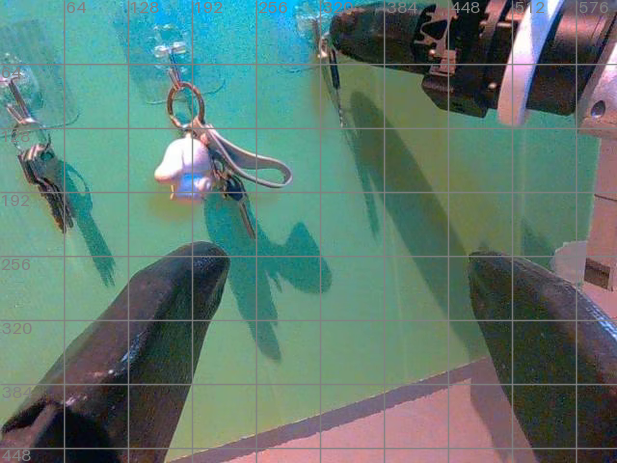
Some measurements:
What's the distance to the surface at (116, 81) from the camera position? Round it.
Approximately 23 cm.
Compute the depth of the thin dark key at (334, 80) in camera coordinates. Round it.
Approximately 26 cm.
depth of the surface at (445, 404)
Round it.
Approximately 40 cm.
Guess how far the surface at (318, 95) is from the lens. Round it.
Approximately 26 cm.
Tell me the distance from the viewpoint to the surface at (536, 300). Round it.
Approximately 7 cm.
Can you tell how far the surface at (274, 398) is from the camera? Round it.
Approximately 33 cm.
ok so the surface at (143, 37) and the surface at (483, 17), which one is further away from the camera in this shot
The surface at (143, 37).
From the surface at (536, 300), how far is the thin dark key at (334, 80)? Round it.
Approximately 22 cm.
